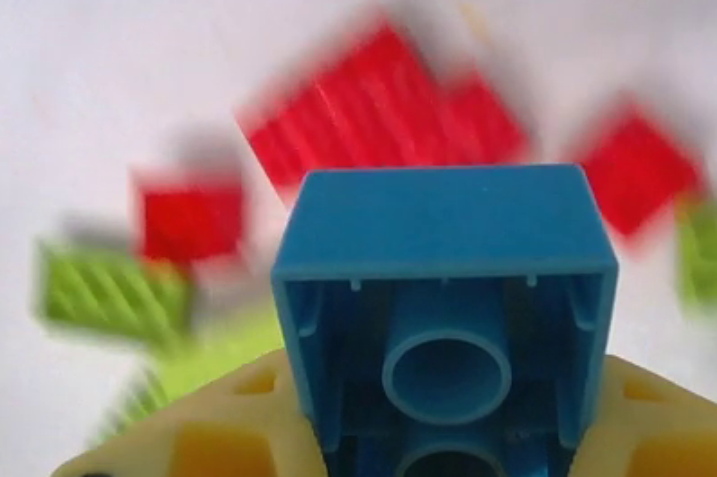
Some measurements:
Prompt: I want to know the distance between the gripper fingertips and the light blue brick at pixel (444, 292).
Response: The Euclidean distance from the gripper fingertips to the light blue brick at pixel (444, 292) is 29 millimetres.

